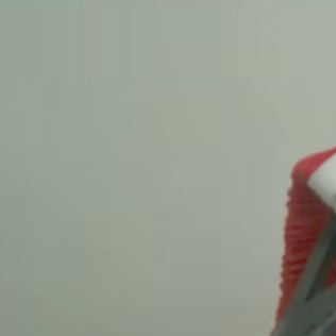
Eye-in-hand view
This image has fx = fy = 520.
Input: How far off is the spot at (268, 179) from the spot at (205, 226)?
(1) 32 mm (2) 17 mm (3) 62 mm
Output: 3
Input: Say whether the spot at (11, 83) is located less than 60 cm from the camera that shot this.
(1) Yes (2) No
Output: 1
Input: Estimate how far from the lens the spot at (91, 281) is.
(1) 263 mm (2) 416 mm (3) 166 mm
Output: 2
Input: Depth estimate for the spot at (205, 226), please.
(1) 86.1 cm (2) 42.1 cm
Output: 2
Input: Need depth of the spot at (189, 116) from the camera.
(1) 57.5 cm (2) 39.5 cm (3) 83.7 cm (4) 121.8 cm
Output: 2
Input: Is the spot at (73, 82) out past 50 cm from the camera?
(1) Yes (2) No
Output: 2
